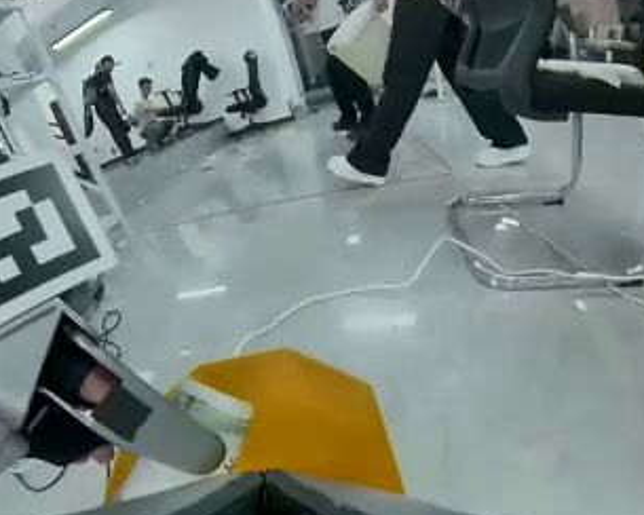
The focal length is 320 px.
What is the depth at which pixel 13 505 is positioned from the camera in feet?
1.186

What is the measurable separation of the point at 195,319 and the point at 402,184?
107.7 cm

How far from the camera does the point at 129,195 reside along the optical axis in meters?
2.987

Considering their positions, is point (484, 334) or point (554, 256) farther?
point (554, 256)

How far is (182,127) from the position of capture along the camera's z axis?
184.62 inches

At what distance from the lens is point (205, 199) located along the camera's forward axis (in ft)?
6.664

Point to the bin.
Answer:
(317, 416)

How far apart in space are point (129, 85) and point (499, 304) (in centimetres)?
567.7

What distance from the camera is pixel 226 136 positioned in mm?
4906

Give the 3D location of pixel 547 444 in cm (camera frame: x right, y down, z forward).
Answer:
(36.2, 26.5, 39.8)

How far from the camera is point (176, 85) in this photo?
174.44 inches

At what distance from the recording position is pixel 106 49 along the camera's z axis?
3.978 meters

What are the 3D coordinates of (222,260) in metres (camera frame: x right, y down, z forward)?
(-0.367, 0.005, 1.156)

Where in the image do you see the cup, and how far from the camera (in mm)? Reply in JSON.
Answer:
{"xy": [210, 404], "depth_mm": 173}

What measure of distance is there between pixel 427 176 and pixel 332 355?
1151 millimetres

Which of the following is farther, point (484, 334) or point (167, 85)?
point (167, 85)

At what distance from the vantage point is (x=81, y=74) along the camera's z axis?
408.3 cm

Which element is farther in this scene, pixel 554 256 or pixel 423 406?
pixel 554 256

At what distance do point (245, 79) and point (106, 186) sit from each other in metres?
3.754
